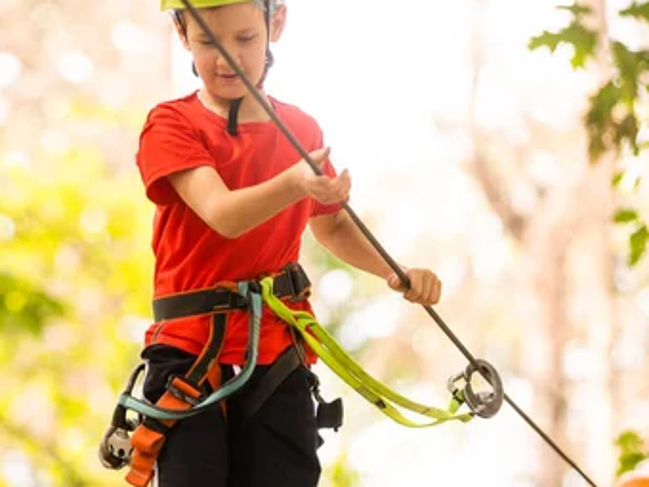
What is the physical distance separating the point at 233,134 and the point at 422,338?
39213mm

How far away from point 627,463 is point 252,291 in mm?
5268

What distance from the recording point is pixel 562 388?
114 ft

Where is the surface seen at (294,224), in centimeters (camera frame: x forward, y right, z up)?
(687, -6, 4)

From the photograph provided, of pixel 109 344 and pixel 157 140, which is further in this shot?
pixel 109 344

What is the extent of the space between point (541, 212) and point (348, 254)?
28954 mm

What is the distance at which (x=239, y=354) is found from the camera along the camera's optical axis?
662 cm

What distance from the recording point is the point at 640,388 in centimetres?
4239

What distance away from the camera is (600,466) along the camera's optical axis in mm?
31479

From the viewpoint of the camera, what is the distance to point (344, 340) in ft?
143

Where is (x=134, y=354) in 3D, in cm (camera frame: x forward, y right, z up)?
(2704, -149, -87)

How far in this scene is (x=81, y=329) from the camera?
1103 inches

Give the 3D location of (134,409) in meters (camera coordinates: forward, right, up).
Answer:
(6.50, -0.36, -0.31)

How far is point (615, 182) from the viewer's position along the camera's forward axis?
11.5 meters

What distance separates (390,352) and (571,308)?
9419mm

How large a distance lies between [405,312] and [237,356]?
39171mm

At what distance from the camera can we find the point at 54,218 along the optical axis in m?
23.8

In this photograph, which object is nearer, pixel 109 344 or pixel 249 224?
pixel 249 224

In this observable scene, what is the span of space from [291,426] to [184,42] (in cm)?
79

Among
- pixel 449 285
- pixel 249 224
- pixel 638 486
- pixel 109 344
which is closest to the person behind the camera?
pixel 249 224

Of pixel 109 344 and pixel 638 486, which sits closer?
pixel 638 486

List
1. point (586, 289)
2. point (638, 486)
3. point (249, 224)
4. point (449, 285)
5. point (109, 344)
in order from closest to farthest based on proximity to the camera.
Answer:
point (249, 224)
point (638, 486)
point (109, 344)
point (586, 289)
point (449, 285)

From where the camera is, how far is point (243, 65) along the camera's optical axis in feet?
21.8
